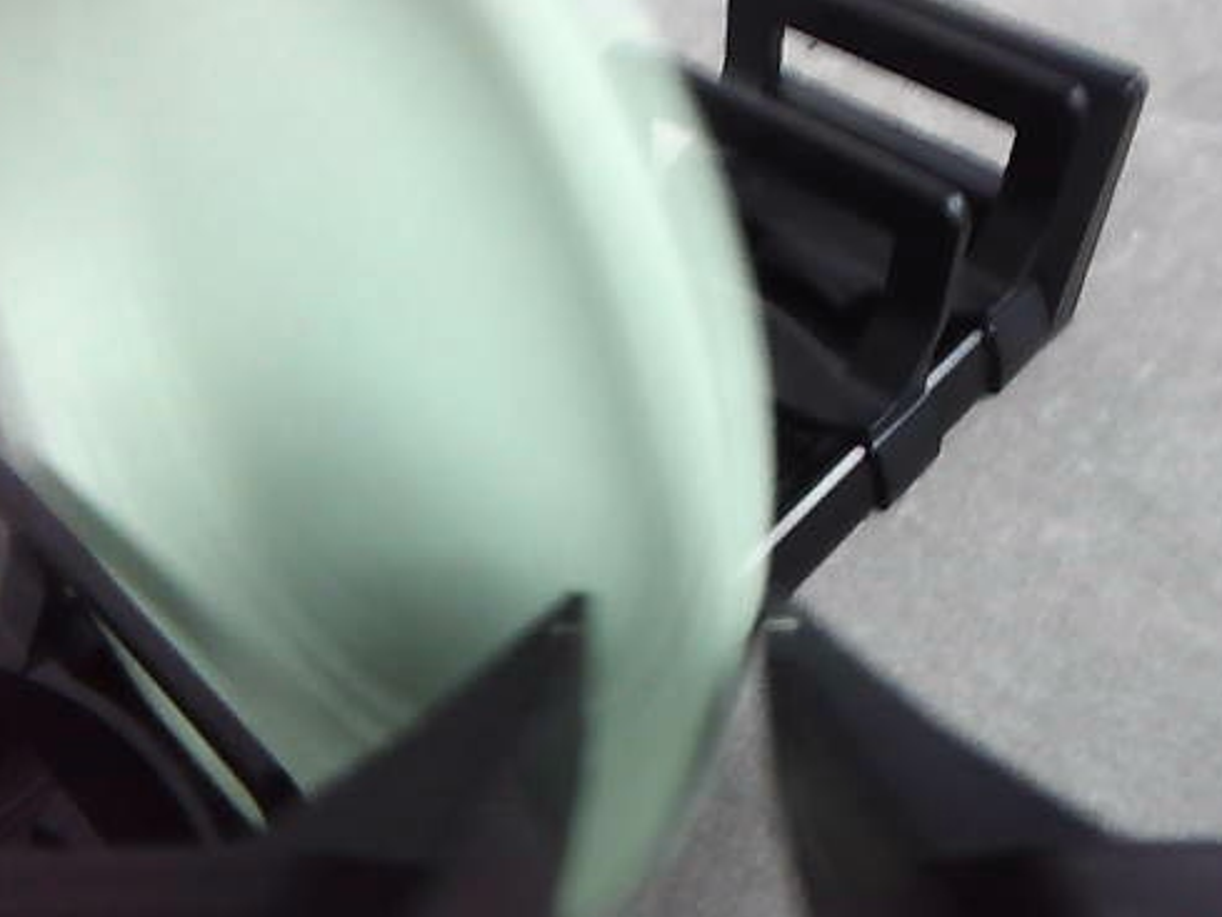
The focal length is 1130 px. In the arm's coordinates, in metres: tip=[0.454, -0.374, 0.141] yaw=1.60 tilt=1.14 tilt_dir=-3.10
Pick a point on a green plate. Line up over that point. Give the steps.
Green plate: pixel (353, 273)
Going straight down, the gripper lands at: (675, 628)
Error right in the picture ≈ -0.041 m
Error up in the picture ≈ 0.042 m
Picture right, in the arm's axes = (cos(yaw), sin(yaw)) = (cos(1.60), sin(1.60)) = (-0.029, 1.000)
Picture up, in the arm's axes = (-sin(yaw), cos(yaw)) = (-1.000, -0.029)
Move = error right * picture right + error up * picture up = -0.041 * (-0.029, 1.000) + 0.042 * (-1.000, -0.029) = (-0.041, -0.042) m
Target = tip + move = (0.454, -0.374) + (-0.041, -0.042) = (0.413, -0.416) m
Length of the move = sqrt((-0.041)^2 + (-0.042)^2) = 0.059 m
Lined up before moving (within 0.02 m)? 0.059 >= 0.02, so no
